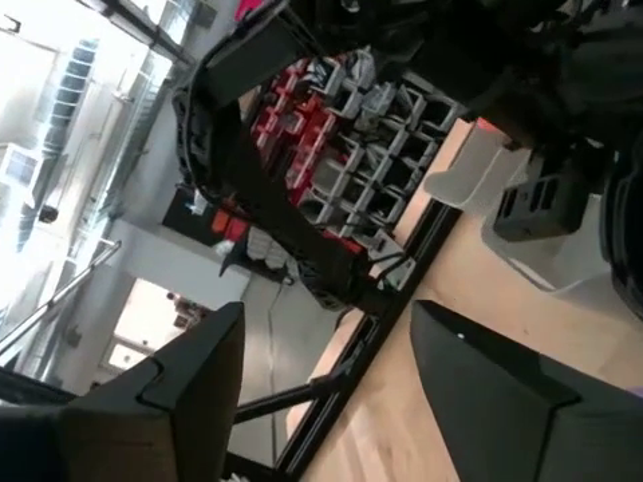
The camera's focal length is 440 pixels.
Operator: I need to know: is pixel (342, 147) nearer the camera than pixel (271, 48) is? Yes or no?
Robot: no
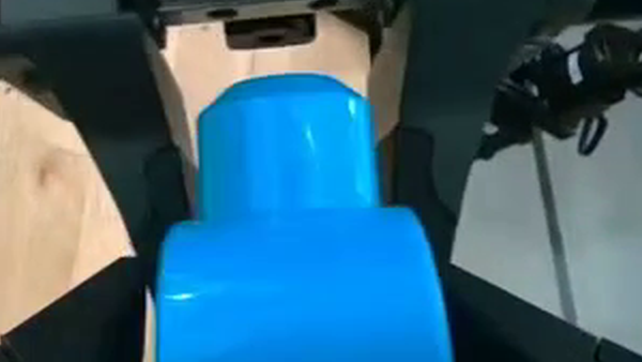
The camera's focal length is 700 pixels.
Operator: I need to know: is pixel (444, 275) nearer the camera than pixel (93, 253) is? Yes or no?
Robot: yes
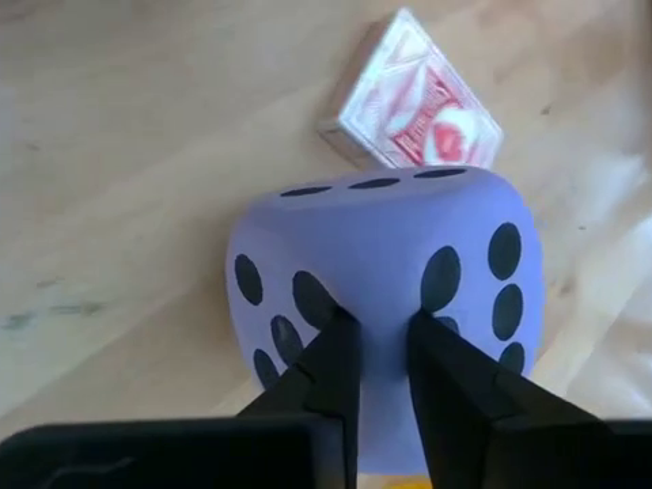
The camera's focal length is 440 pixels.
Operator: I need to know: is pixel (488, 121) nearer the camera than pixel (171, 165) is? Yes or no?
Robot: no
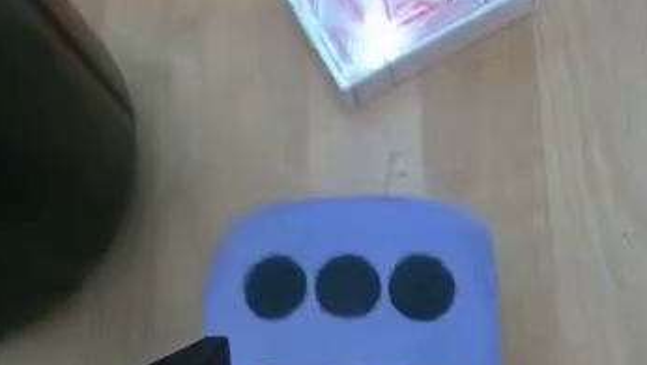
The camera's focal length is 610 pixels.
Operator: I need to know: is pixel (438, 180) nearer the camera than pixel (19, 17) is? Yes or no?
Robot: no
